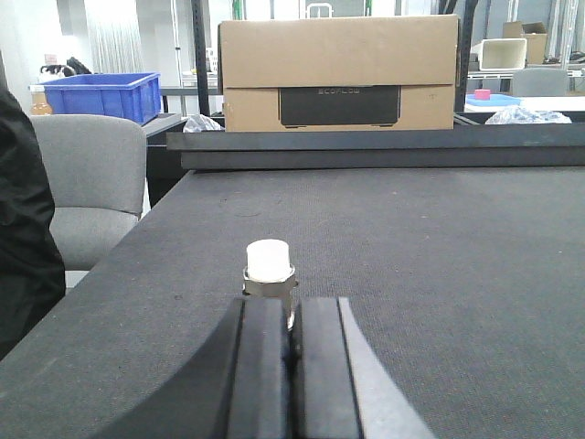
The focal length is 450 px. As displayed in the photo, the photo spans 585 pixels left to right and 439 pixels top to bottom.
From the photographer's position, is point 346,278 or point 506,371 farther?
point 346,278

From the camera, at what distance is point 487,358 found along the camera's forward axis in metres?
0.347

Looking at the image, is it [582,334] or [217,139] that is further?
[217,139]

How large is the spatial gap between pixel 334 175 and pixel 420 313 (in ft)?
1.540

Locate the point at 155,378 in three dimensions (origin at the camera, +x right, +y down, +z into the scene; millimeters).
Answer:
(-93, 132, 335)

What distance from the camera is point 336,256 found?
1.714 ft

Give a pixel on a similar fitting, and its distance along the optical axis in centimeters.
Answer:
(269,271), 33.0 centimeters

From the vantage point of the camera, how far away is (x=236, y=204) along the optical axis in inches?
28.05

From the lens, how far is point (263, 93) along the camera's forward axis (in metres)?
0.923

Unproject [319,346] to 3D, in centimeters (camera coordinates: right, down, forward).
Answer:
(0.7, 2.8, 8.6)

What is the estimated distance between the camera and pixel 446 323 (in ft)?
1.286

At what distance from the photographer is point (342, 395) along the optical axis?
7.4cm

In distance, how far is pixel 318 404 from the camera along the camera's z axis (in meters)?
0.072

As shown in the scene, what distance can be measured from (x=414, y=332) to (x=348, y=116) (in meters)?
0.623

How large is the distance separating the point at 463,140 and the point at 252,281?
2.367ft

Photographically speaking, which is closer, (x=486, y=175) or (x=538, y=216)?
(x=538, y=216)

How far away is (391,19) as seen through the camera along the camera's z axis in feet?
2.930

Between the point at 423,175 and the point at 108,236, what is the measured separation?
77.5cm
